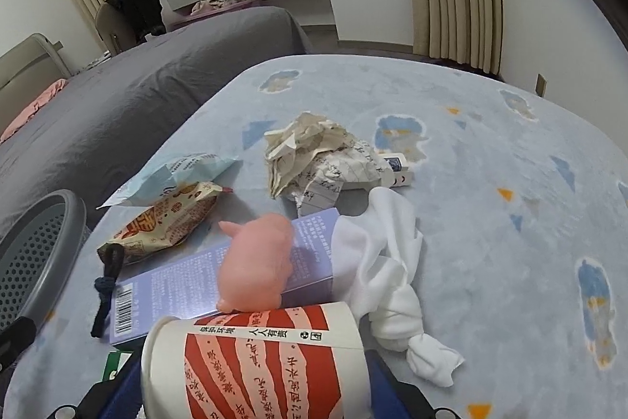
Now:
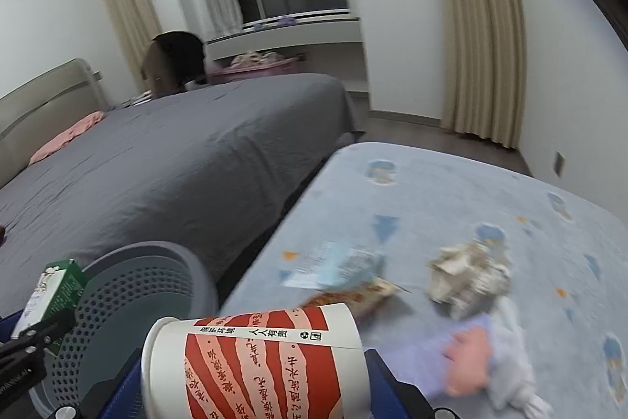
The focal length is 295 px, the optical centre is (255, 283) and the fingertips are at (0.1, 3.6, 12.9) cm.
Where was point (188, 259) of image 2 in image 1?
[67, 201]
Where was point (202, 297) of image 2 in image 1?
[64, 233]
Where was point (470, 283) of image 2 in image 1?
[313, 170]
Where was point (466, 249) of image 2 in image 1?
[295, 127]
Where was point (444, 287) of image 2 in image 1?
[277, 178]
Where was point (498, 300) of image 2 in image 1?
[372, 194]
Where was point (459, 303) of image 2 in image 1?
[297, 197]
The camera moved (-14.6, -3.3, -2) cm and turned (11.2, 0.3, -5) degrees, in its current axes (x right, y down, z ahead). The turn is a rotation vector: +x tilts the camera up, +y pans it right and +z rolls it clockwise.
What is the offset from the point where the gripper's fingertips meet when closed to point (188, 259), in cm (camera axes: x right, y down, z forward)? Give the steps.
In image 1: (67, 201)
Lens distortion: too large to triangulate
Depth by eye ≈ 32.8 cm
Right of the camera ≈ -7.6 cm
Down from the camera ≈ -2.6 cm
Offset = (right, down, depth) - fingertips = (-7.6, -2.6, 32.8) - (0.1, 3.6, 12.9) = (-7.7, -6.2, 19.9) cm
Between the fingers? no
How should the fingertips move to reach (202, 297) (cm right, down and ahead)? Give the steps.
In image 1: (64, 233)
Lens distortion: too large to triangulate
Depth by eye ≈ 28.5 cm
Right of the camera = (x - centre x) · depth / focal length = (202 - 255) · 28.5 / 295 = -5.1 cm
Down from the camera = (y - centre y) · depth / focal length = (297 - 283) · 28.5 / 295 = 1.4 cm
Offset = (right, down, depth) - fingertips = (-5.1, 1.4, 28.5) - (0.1, 3.6, 12.9) = (-5.2, -2.2, 15.6) cm
Between the fingers? no
